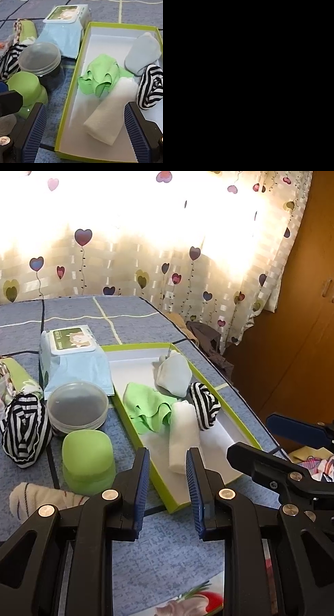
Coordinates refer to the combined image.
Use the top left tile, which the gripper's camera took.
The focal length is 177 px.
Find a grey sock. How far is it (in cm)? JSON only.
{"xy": [142, 49], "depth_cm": 28.8}
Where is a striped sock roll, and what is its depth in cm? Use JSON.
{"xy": [152, 86], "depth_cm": 24.2}
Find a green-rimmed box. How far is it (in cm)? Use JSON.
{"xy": [70, 94], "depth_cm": 25.5}
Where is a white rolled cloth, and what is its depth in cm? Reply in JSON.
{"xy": [110, 114], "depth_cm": 22.7}
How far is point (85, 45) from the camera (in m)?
0.35
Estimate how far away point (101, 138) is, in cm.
21.3
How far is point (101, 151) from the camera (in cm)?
21.2
